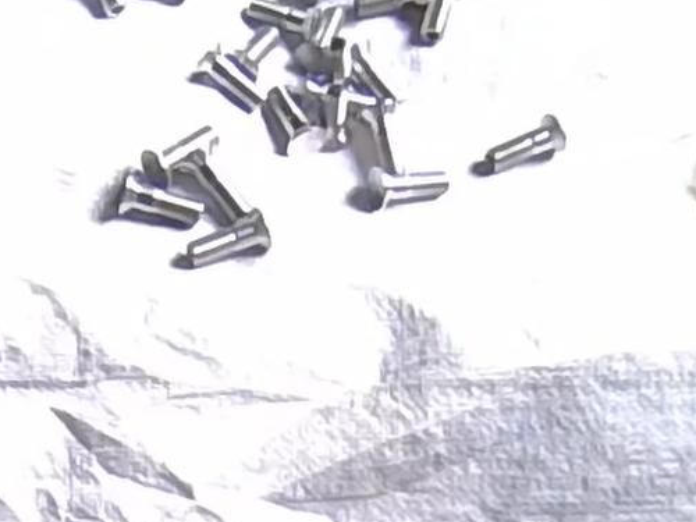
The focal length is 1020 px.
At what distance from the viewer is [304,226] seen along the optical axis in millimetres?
447

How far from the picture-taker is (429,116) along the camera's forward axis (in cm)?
49.3

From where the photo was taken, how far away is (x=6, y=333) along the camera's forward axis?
0.39m

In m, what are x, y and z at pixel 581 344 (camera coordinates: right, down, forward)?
(0.093, 0.034, 0.433)

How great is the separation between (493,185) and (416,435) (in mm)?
129

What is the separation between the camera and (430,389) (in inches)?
16.49

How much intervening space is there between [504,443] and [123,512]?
0.16 metres

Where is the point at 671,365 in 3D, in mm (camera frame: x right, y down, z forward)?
(130, 43, 439)

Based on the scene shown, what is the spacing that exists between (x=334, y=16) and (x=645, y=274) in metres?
0.19

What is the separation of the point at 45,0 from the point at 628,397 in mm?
313

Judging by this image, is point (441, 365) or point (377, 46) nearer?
point (441, 365)

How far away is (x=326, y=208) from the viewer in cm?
45.9

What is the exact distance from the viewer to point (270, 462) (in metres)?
0.41

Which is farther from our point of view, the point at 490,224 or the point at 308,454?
the point at 490,224

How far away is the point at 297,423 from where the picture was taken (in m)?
0.41

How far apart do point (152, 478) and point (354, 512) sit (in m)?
0.09

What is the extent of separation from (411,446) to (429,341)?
0.04m

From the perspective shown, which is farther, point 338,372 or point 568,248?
point 568,248

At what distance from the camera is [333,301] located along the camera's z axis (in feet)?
1.40

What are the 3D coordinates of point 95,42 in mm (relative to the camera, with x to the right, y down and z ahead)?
(-117, -102, 464)

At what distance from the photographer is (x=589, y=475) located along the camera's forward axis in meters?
0.45
